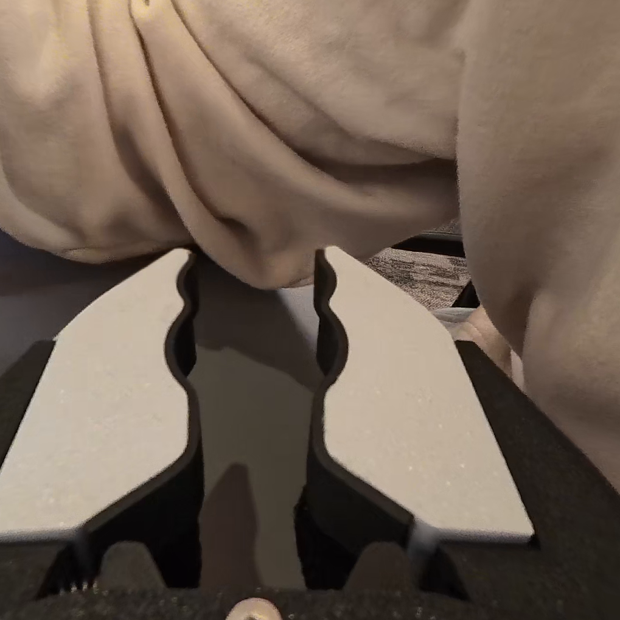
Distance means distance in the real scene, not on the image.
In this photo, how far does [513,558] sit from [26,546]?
5.9 centimetres

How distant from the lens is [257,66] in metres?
0.174

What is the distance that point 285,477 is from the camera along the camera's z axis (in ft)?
0.652

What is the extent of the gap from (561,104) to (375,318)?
102mm

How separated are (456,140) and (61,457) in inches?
6.40

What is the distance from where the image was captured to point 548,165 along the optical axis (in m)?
0.162

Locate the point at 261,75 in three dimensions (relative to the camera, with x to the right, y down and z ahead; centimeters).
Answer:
(-1.9, -8.7, 17.5)

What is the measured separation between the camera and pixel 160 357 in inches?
3.43

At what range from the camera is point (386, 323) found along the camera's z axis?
0.100m

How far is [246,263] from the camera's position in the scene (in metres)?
0.234

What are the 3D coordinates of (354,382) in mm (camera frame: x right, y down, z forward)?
(7, 12, 86)

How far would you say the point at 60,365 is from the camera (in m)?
0.083

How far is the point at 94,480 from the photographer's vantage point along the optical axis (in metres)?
0.066

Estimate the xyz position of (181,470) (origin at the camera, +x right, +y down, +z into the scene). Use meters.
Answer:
(-0.019, 0.022, 0.069)

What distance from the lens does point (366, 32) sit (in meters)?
0.165

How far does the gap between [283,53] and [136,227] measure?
10.1 centimetres
